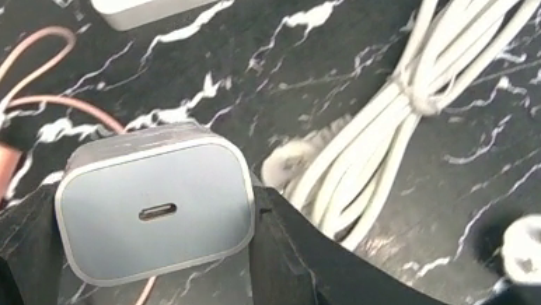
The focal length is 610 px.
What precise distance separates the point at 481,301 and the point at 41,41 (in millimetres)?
285

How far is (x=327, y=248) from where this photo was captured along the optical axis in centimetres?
10.3

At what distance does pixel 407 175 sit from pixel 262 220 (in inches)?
8.98

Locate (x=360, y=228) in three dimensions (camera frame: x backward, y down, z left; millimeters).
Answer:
(-311, 38, -43)

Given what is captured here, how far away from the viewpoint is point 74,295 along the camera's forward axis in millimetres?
336

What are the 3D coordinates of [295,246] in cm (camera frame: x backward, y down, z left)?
(-10.3, 1.6, -0.4)

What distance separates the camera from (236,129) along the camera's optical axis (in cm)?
34.2

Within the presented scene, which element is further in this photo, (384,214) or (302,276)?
(384,214)

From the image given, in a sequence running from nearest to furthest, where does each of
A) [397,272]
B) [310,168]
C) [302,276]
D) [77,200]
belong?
[302,276], [77,200], [310,168], [397,272]

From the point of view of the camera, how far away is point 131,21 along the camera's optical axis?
33.8 cm

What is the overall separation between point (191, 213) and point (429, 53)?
0.204m

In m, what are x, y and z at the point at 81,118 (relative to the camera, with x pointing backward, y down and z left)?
(-0.346, -0.020, 0.111)

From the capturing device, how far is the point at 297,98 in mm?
342

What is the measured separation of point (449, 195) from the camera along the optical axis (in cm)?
33.5

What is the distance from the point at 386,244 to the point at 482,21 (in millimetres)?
122

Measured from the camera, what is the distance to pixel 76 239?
12.6 cm

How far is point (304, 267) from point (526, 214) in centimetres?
27.0

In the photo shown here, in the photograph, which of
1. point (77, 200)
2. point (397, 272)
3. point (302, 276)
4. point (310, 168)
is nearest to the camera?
point (302, 276)

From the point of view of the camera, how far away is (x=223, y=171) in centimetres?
13.2

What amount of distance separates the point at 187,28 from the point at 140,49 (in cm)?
3.0

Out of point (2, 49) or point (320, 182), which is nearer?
point (320, 182)

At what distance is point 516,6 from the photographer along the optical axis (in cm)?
33.5
